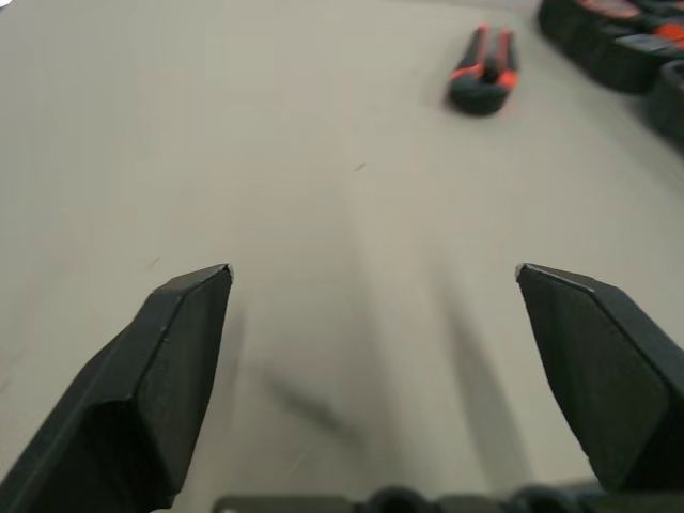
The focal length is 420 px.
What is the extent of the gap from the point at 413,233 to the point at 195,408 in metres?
0.12

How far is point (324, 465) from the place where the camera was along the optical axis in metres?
0.11

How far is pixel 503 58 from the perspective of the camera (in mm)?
260

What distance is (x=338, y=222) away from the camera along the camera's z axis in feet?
0.57

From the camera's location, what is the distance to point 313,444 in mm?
112

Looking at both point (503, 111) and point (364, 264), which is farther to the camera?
point (503, 111)

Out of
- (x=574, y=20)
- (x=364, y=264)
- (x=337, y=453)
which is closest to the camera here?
(x=337, y=453)

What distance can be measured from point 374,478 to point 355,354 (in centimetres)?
3.7

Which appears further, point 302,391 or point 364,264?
point 364,264

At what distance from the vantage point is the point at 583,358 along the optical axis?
0.08 m

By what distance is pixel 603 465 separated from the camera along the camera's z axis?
7.0 cm

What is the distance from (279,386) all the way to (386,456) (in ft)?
0.12

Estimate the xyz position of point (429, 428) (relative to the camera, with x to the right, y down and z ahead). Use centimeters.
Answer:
(2.5, 4.9, 12.0)

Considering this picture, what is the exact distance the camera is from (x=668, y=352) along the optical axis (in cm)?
6.2

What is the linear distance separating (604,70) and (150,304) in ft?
1.09

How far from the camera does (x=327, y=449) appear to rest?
112mm

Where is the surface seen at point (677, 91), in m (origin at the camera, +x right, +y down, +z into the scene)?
(0.194, -0.096, 0.240)

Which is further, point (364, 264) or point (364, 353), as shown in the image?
point (364, 264)

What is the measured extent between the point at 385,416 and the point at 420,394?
0.044 ft

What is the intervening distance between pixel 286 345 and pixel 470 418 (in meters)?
0.06

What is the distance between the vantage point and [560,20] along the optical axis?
12.54 inches

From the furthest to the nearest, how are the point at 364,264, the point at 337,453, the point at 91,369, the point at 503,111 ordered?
the point at 503,111
the point at 364,264
the point at 337,453
the point at 91,369

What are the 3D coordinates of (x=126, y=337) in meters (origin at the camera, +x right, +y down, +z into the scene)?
(-0.033, 0.013, 0.065)
